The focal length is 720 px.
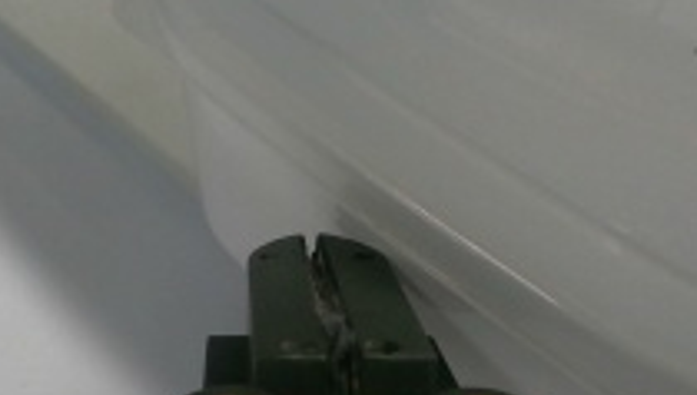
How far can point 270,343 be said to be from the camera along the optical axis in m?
0.079

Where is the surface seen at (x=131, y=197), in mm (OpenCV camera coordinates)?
(-58, 0, 187)

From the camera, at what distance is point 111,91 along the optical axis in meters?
0.190

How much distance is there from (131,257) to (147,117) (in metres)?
0.037

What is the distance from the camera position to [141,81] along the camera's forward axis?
193 millimetres

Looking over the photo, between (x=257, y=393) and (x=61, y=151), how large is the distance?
14.6 centimetres

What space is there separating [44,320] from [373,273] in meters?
0.102

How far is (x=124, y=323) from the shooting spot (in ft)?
0.534

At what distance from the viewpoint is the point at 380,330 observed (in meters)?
0.082

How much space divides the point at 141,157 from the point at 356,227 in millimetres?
108

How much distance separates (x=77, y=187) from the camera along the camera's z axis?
0.188m

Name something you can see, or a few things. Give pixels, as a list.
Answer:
- container [625, 107]

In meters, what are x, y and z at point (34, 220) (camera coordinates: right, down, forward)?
(-0.082, 0.006, 0.180)

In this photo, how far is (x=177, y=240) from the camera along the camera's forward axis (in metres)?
0.179

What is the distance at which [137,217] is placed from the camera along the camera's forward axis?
0.183 metres
